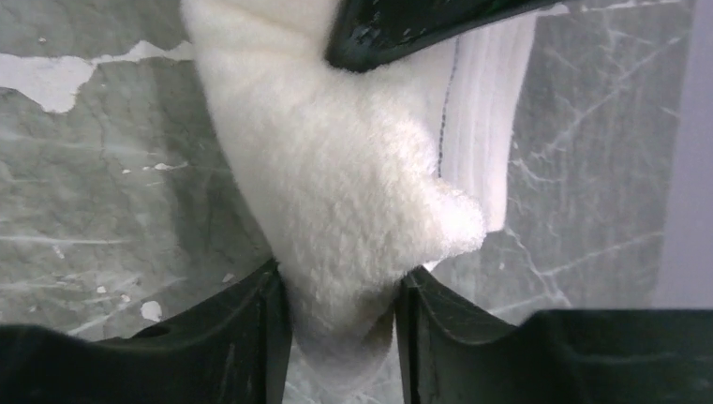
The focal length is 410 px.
The point at x=618, y=87 appears at a camera distance of 35.2 cm.
The point at x=170, y=64 appears at a camera distance of 13.4 cm.
The point at x=460, y=29 appears at a camera distance of 11.3 cm.
The point at x=214, y=198 appears at a camera distance of 15.1 cm.
The point at x=146, y=161 appears at a camera distance of 13.5 cm.
